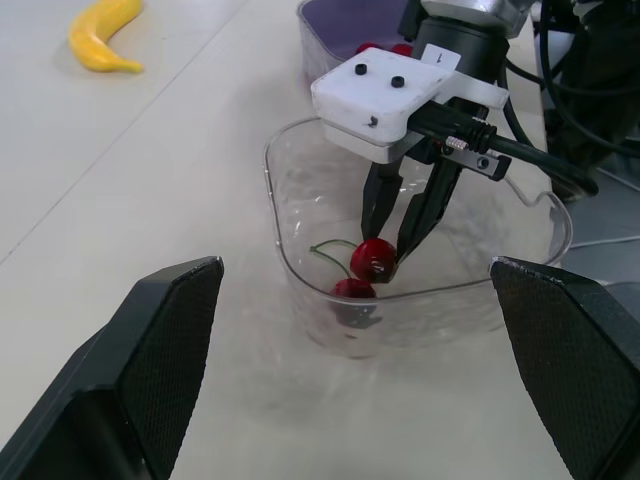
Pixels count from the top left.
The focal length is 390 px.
Between the spot at pixel (427, 348) and the spot at pixel (524, 365), what's closest to the camera?
Options: the spot at pixel (524, 365) | the spot at pixel (427, 348)
Answer: the spot at pixel (524, 365)
Is the spot at pixel (428, 365) located more distant from the camera compared to the spot at pixel (181, 98)?
Options: No | Yes
Answer: No
Measure how far the spot at pixel (427, 348) and the spot at pixel (524, 365) are from each other.
Options: 79 millimeters | 156 millimeters | 600 millimeters | 306 millimeters
Answer: 156 millimeters
Could you check if the spot at pixel (479, 214) is closer to the camera than 200 millimeters?
Options: Yes | No
Answer: No
Quick check: how far is the spot at pixel (326, 237) from the spot at pixel (131, 90)?
Options: 1241 millimeters | 592 millimeters | 283 millimeters | 135 millimeters
Answer: 283 millimeters
Tell me the distance from the viewpoint to the spot at pixel (131, 90).
Options: 409 millimeters | 191 millimeters
Answer: 409 millimeters
How far off is the spot at pixel (326, 237) from whoever took this picture?
Options: 140 millimeters | 287 millimeters
Answer: 287 millimeters
